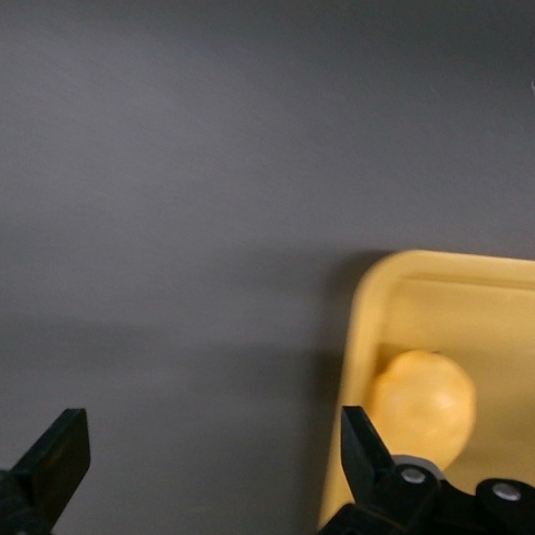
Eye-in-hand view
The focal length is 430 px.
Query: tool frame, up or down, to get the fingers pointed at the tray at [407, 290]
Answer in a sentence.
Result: In gripper coordinates, the vertical direction toward the tray at [407, 290] is up.
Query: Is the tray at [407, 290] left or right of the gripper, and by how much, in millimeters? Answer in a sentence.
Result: Measured left/right from the fingertips, the tray at [407, 290] sits 119 millimeters right.
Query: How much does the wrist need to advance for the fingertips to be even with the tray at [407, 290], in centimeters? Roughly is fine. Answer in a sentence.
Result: The forward distance from the fingertips along the approach axis to the tray at [407, 290] is 12 centimeters.
